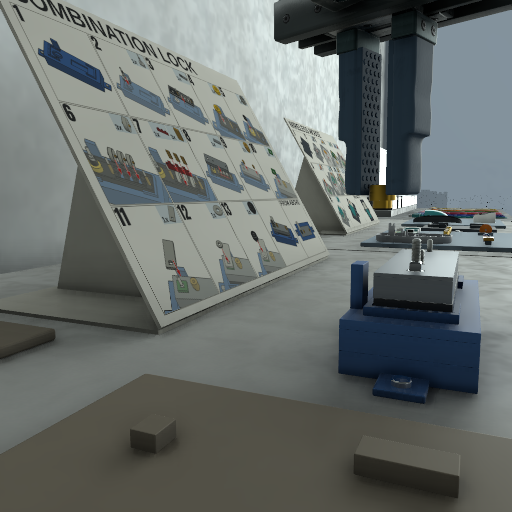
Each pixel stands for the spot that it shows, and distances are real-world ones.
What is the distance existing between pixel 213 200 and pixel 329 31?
0.827ft

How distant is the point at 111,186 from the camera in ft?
1.171

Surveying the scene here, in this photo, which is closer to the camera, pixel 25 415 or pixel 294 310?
pixel 25 415

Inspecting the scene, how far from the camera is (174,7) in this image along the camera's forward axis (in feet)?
3.024

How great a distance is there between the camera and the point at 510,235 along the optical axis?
3.176ft

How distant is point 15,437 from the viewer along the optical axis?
193 mm

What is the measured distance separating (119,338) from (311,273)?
0.986 ft

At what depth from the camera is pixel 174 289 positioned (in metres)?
0.361

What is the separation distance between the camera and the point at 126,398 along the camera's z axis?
210mm

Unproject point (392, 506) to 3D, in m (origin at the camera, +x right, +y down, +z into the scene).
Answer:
(0.039, 0.071, 0.137)

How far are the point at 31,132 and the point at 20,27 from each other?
30.7 cm

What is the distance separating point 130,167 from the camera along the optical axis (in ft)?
1.277

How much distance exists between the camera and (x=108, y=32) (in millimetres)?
468

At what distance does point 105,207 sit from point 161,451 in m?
0.214

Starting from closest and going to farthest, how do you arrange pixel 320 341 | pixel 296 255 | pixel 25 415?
pixel 25 415
pixel 320 341
pixel 296 255

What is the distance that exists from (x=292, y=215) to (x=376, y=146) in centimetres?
39.4

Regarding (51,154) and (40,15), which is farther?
(51,154)

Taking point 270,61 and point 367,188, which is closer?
point 367,188

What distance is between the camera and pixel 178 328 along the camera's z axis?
1.135 ft

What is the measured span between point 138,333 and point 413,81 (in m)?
0.232

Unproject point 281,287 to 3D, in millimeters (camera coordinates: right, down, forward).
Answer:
(26, 32, 493)

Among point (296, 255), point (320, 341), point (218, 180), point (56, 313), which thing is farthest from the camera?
point (296, 255)

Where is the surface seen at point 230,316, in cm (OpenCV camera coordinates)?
(-2.0, 4.7, 37.9)
